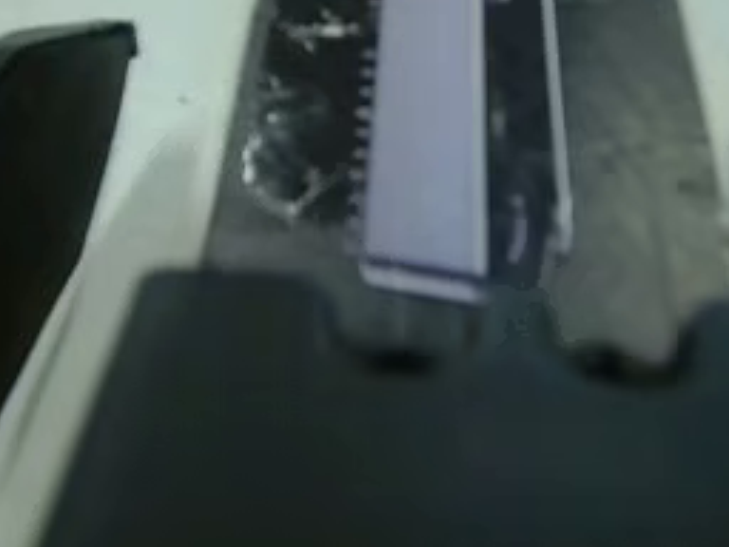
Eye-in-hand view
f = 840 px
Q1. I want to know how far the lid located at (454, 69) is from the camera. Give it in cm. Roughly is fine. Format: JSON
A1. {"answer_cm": 9}

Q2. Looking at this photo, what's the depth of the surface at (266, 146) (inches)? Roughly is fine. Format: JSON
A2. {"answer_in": 4}

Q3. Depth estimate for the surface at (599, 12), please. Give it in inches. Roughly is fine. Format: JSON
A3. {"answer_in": 4}

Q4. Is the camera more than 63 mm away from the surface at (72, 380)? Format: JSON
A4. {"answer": true}

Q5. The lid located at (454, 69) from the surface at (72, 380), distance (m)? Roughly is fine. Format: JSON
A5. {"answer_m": 0.06}

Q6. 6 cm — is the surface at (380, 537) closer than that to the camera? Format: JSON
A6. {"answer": true}

